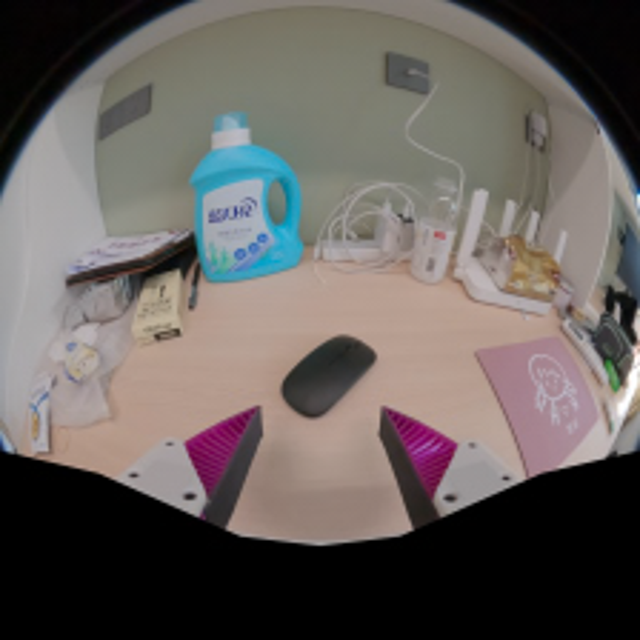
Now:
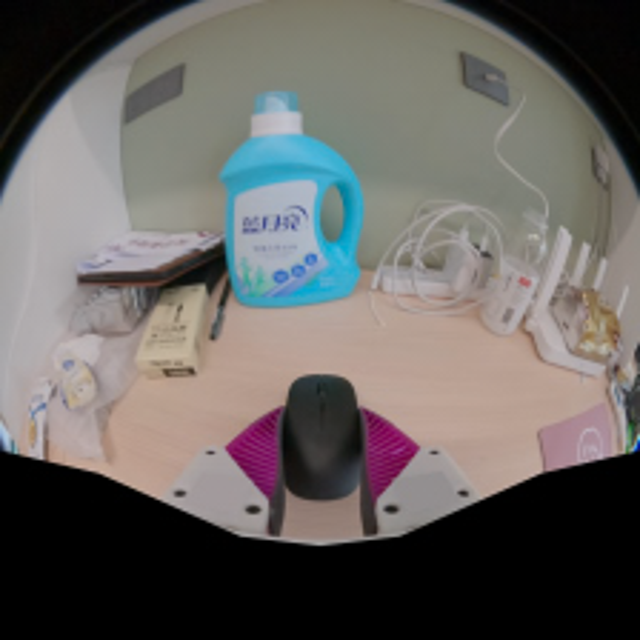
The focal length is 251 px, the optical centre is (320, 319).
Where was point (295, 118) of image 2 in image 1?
[245, 132]
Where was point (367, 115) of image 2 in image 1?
[302, 121]
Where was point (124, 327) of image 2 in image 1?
[115, 312]
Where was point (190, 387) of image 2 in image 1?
[177, 345]
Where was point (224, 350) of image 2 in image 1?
[200, 316]
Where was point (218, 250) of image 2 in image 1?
[188, 241]
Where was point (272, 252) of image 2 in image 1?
[233, 235]
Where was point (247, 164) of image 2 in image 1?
[210, 170]
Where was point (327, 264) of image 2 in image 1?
[275, 241]
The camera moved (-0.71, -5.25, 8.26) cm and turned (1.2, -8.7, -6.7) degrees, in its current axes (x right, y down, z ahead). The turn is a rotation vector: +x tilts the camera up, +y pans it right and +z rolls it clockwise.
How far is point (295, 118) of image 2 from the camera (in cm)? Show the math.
Same point in image 1: (245, 132)
Lens distortion: too large to triangulate
Depth ~ 20.7 cm
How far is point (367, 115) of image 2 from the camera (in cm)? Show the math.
Same point in image 1: (302, 121)
Lens distortion: too large to triangulate
Depth ~ 26.3 cm
